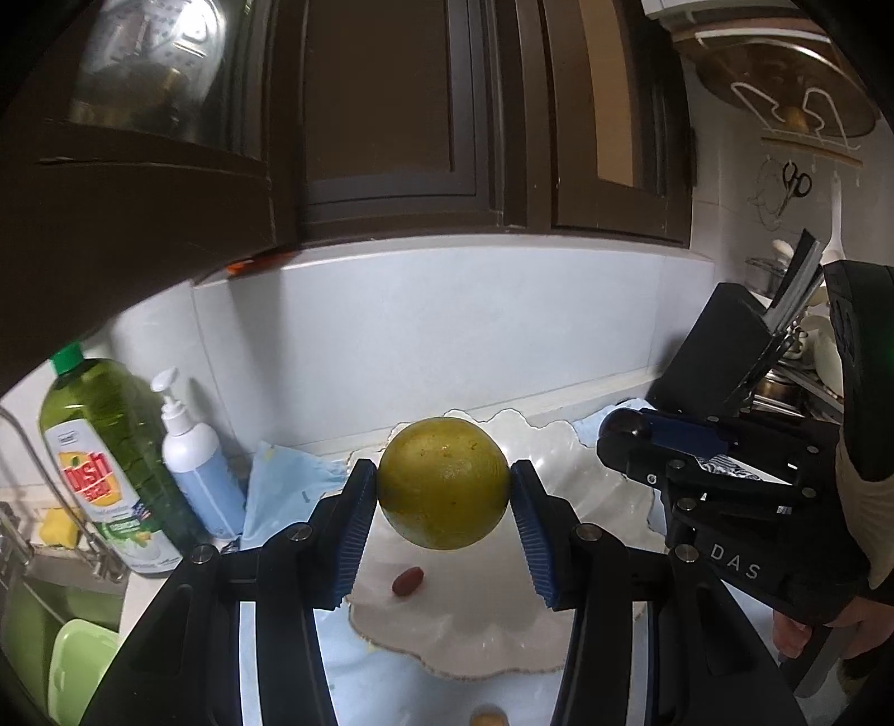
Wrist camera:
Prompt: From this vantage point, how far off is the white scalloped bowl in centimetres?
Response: The depth of the white scalloped bowl is 22.3 cm.

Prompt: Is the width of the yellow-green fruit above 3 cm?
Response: yes

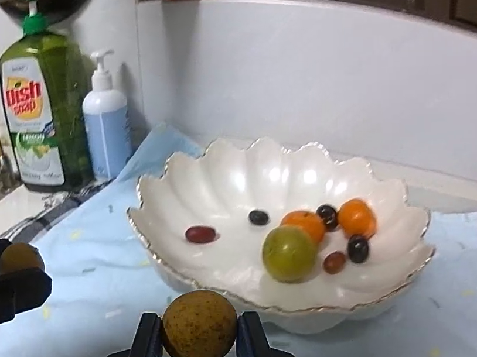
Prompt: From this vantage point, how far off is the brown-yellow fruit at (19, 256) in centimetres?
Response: The depth of the brown-yellow fruit at (19, 256) is 14.7 cm.

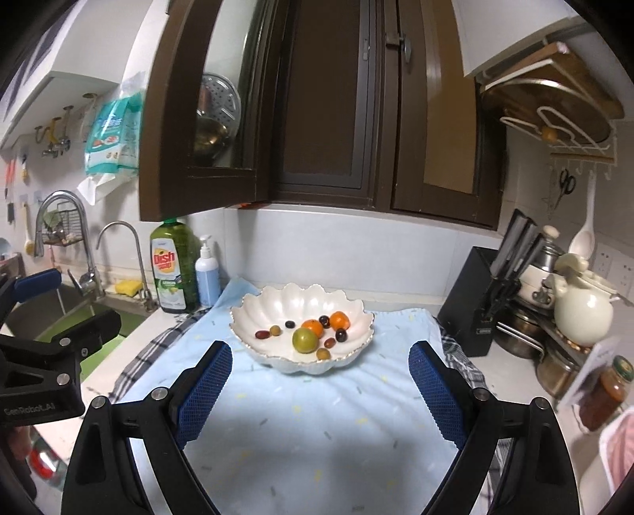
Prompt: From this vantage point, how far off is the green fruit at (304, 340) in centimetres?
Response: The depth of the green fruit at (304, 340) is 43.8 cm.

